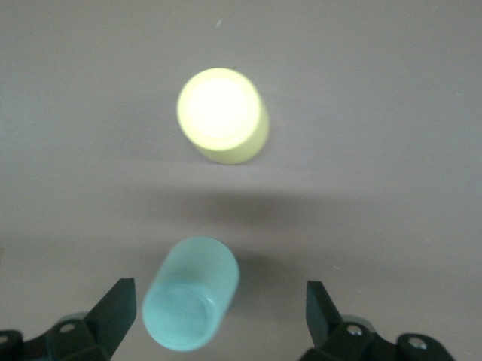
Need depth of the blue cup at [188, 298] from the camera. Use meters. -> 0.202 meters
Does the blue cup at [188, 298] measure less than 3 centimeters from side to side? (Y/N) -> N
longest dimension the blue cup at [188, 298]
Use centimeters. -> 10.1 centimeters
